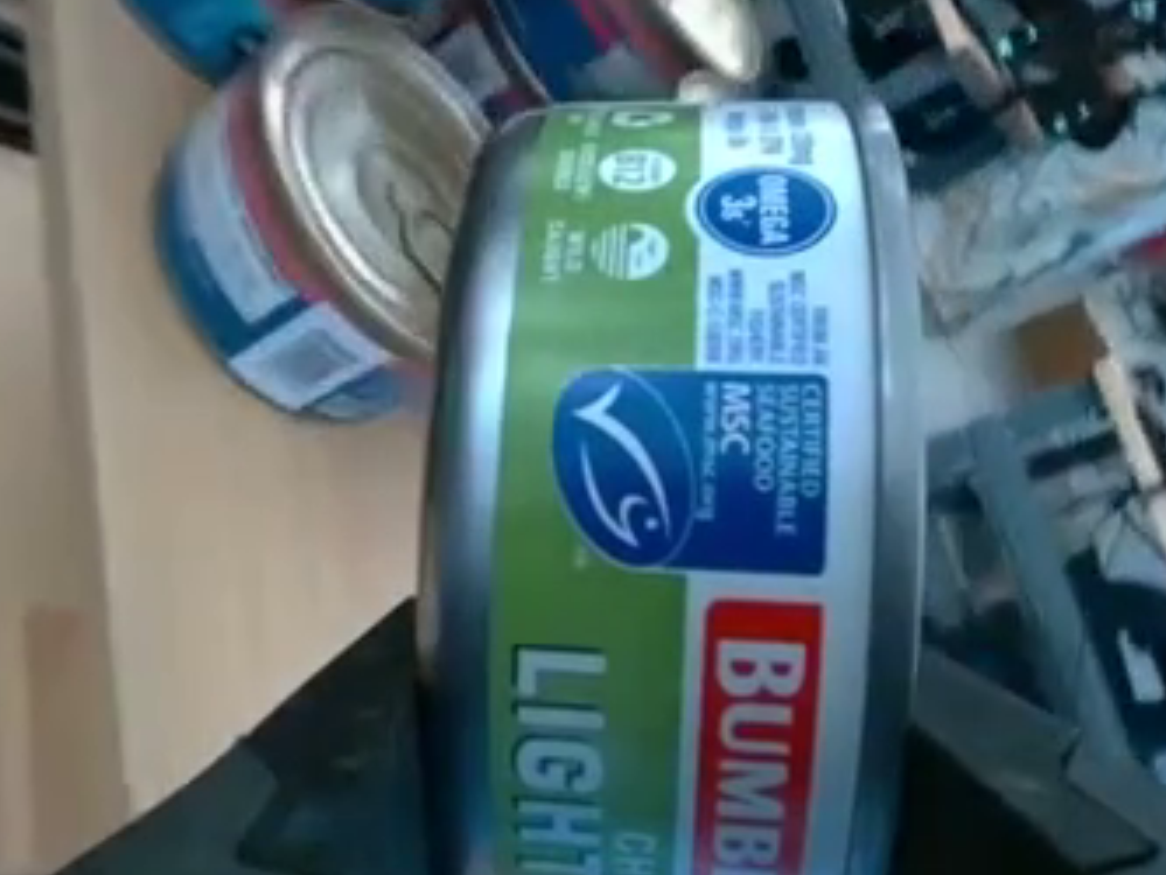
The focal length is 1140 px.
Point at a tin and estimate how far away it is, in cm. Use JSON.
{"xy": [674, 547], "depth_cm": 7.8}
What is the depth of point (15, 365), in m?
0.377
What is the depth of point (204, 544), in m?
0.224
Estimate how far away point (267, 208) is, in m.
0.222
